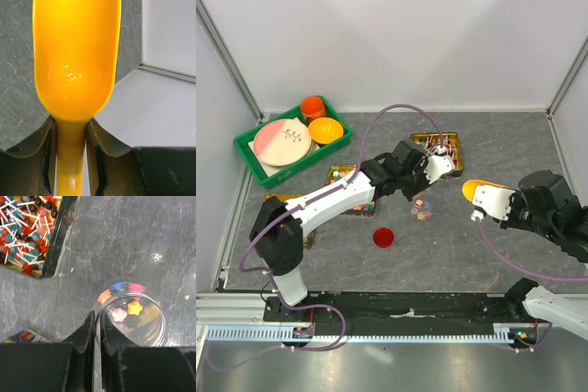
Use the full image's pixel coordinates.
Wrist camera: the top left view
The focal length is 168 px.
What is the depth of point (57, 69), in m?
0.108
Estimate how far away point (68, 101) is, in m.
0.113
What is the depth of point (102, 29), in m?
0.102
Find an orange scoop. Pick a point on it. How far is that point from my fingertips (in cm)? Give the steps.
Where the fingertips would meet: pixel (72, 117), depth ≈ 14.9 cm
Orange scoop: pixel (75, 54), depth ≈ 10.5 cm
Ahead = object depth - fingertip depth = 10.5 - 14.9 = -4.4 cm
Right of the fingertips ≈ 0.3 cm
Down from the fingertips ≈ -4.5 cm
Total distance = sqrt(ahead^2 + right^2 + down^2) = sqrt((-4.4)^2 + 0.3^2 + (-4.5)^2) = 6.3 cm
